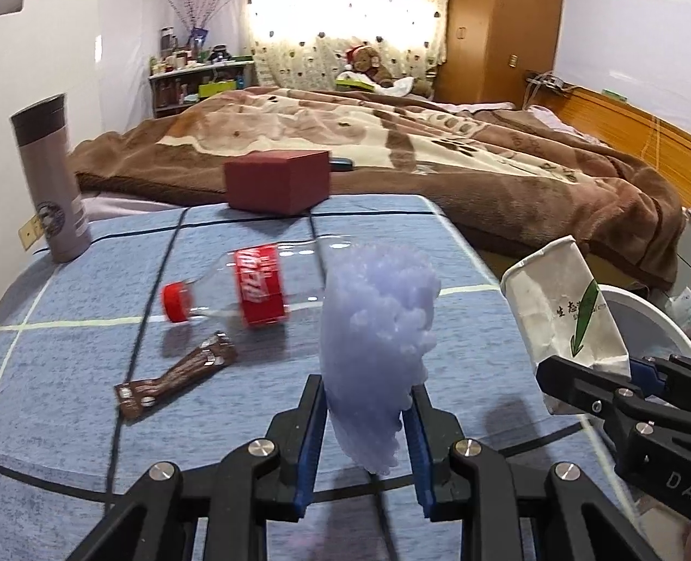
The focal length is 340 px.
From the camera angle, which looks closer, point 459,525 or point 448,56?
point 459,525

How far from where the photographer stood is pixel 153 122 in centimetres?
74.6

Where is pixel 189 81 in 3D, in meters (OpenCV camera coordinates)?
(-1.130, -1.430, 1.905)

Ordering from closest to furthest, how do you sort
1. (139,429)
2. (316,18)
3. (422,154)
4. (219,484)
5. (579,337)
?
(219,484) → (579,337) → (139,429) → (422,154) → (316,18)

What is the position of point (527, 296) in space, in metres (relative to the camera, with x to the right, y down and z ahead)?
(0.096, 0.007, 0.159)

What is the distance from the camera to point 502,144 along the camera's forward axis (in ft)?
3.273

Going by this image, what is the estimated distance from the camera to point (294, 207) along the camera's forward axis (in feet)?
1.220

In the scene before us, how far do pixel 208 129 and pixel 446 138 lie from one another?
0.723 m

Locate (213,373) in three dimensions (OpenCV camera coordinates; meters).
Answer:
(-0.092, 0.063, 0.213)

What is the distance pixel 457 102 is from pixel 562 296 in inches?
93.13

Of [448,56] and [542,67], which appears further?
[448,56]

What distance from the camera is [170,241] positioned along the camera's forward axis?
1.119ft

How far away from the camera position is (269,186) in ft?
1.172

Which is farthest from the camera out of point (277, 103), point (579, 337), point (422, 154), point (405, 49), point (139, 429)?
point (405, 49)

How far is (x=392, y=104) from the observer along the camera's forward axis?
1.507 metres

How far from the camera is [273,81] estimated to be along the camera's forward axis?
2.177 m

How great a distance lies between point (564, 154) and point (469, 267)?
0.946 m

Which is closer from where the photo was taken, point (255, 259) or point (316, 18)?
point (255, 259)

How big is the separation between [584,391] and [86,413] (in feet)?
0.959

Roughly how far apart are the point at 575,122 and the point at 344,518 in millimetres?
2077

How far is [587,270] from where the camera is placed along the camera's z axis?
0.453 ft

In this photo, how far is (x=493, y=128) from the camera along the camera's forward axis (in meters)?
1.052
